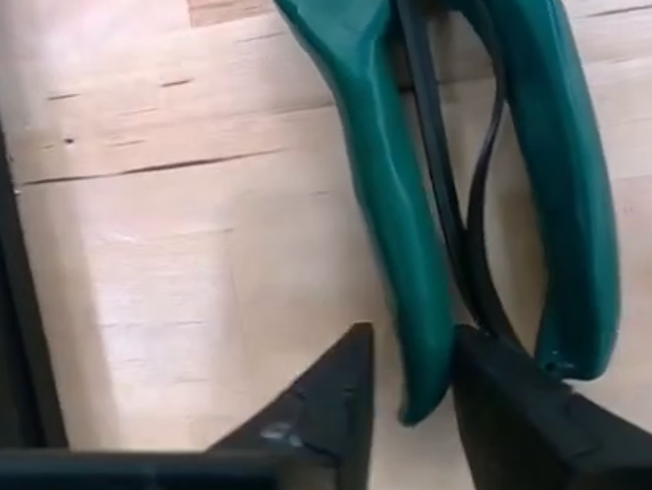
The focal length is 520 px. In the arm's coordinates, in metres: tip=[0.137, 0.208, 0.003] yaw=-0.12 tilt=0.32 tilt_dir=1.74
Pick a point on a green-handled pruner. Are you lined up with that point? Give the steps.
Green-handled pruner: at (349, 13)
Where the gripper would land: (411, 356)
Gap right in the image ~ -0.011 m
Gap up in the image ~ 0.063 m
Image right, in the arm's axes = (cos(yaw), sin(yaw)) = (cos(-0.12), sin(-0.12)) = (0.993, -0.120)
Image up, in the arm's axes = (-sin(yaw), cos(yaw)) = (0.120, 0.993)
Move = gap right * image right + gap up * image up = -0.011 * (0.993, -0.120) + 0.063 * (0.120, 0.993) = (-0.003, 0.064) m
Target = tip + move = (0.137, 0.208) + (-0.003, 0.064) = (0.134, 0.272) m
Length of the move = sqrt((-0.003)**2 + 0.064**2) = 0.064 m
Lined up (within 0.02 m)? 0.064 >= 0.02, so no
